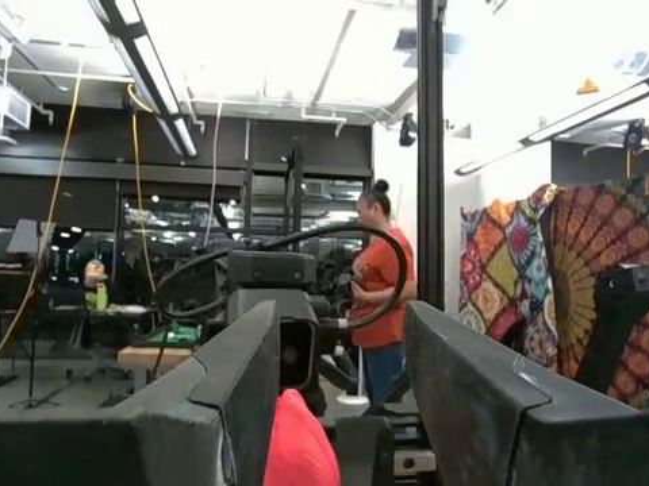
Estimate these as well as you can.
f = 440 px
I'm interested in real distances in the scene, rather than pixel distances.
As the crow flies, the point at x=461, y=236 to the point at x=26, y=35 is 380 cm.
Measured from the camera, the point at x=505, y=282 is 312 cm away.
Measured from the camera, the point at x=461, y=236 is 365 cm away.
